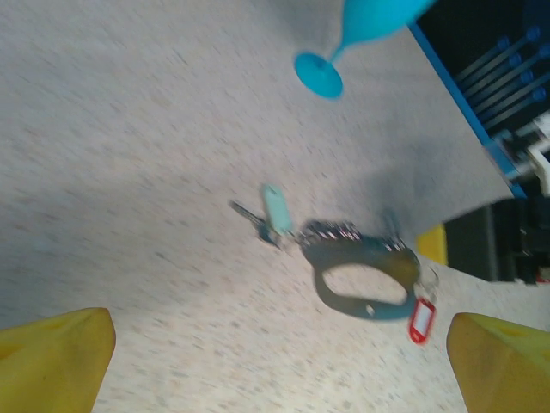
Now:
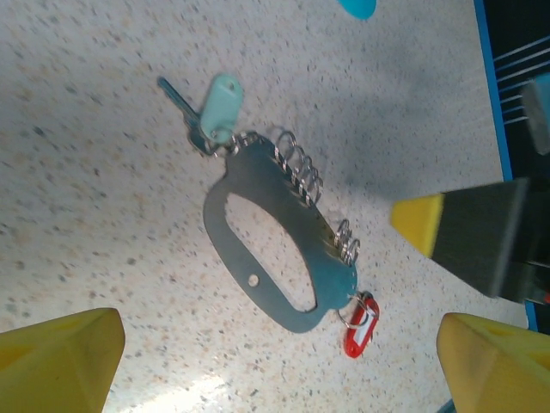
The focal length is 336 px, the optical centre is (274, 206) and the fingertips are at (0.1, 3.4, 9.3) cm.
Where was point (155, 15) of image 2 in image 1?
[200, 154]
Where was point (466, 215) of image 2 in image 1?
[461, 232]
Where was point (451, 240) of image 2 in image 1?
[457, 251]
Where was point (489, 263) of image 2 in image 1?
[484, 259]
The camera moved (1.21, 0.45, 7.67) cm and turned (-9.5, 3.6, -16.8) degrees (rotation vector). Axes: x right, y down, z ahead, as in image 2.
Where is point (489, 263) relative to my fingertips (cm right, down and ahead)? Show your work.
Same point in image 1: (484, 259)
Lens distortion: small
With the camera's turn undone = (484, 259) rotated by (9.5, -3.6, 16.8) degrees = (436, 255)
Shift in x = 436 - 489 = -53 px
Pixels from centre = 436 - 274 = 162 px
Depth = (focal length × move right - pixels from centre × move ahead) / shift = (336 × 1.21 - 162 × 7.67) / (-53) = (406.56 - 1242.54) / (-53) = -835.98 / (-53) = 15.8 cm
Right of the camera ≈ 10.3 cm
Down from the camera ≈ 2.7 cm
From the fingertips = (right, down, depth) - fingertips = (10.3, 2.7, 15.8) - (0.1, 3.4, 9.3) = (10.2, -0.7, 6.5) cm
Would the fingertips close on that exact spot? no
